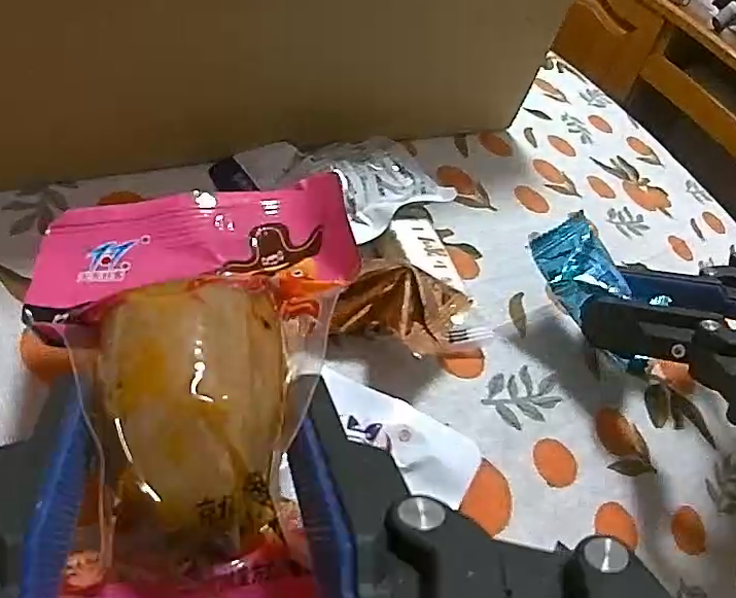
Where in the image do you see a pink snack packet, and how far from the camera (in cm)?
(195, 371), 10.4 cm

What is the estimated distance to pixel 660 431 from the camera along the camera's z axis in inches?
9.44

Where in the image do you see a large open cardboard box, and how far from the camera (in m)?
(220,0), 0.186 m

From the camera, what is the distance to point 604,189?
0.358 meters

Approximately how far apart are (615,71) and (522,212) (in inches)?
49.20

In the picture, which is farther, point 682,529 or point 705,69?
point 705,69

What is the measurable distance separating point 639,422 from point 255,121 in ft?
0.649

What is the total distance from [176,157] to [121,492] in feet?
0.550

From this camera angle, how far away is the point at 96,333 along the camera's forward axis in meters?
0.117

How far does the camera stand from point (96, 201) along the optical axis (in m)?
0.209

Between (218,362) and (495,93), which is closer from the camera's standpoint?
(218,362)

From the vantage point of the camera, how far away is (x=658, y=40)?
4.068ft

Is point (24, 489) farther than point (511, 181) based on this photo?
No

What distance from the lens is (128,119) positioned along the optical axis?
204 mm

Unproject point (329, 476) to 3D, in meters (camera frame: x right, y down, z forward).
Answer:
(-0.005, 0.027, 0.095)

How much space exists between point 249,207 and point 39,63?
0.087 metres

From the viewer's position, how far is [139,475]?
0.313 ft

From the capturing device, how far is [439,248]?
237 mm

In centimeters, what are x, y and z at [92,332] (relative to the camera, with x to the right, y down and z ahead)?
(-5.5, 0.8, 11.9)
